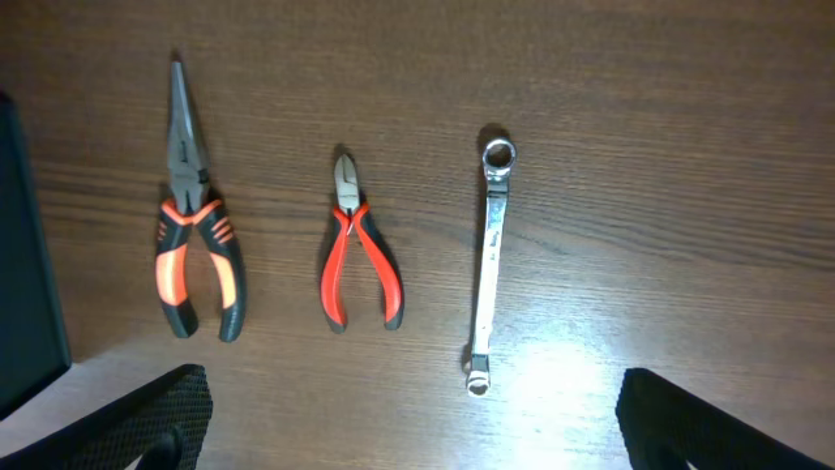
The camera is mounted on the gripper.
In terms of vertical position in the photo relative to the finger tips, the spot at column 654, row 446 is further down.
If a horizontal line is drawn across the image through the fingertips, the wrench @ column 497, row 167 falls above it.
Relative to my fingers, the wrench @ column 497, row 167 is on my right.
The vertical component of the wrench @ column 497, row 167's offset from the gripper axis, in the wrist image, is 6 millimetres up.
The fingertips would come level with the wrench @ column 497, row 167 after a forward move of 159 millimetres.
